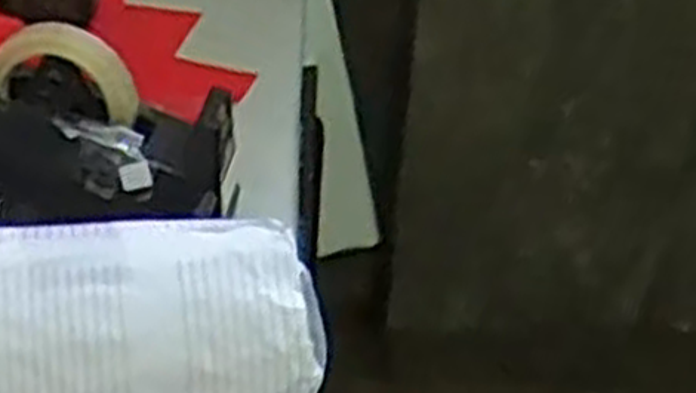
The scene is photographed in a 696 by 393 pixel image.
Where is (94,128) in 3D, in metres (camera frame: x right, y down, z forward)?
(-0.162, -0.044, 0.720)

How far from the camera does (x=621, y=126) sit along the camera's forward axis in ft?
4.845

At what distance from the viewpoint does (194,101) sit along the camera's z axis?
3.355 feet

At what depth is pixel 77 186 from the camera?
72.0 centimetres

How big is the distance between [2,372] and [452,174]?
3.698ft

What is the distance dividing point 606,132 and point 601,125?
0.011 meters

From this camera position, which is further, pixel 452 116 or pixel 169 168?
pixel 452 116

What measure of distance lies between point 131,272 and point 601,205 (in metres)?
1.061

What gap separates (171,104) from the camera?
3.387 ft

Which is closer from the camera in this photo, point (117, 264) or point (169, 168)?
point (117, 264)

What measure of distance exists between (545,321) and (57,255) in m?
1.170

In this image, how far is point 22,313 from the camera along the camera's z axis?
1.738ft

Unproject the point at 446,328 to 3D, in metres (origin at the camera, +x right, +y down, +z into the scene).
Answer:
(0.137, 0.186, 1.635)

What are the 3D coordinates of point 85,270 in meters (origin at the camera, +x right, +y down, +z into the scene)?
(-0.127, 0.036, 0.545)

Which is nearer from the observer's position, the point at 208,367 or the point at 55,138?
the point at 208,367

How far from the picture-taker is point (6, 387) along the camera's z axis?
0.524m

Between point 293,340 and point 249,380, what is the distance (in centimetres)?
2.9

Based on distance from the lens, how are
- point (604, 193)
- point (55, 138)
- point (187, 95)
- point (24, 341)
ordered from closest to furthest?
point (24, 341), point (55, 138), point (187, 95), point (604, 193)

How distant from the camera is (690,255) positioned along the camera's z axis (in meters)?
1.610

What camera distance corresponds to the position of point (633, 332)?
166.7 centimetres

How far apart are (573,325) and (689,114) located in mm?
337

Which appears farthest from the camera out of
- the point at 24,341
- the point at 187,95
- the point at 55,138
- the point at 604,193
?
the point at 604,193

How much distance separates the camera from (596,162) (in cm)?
148.9
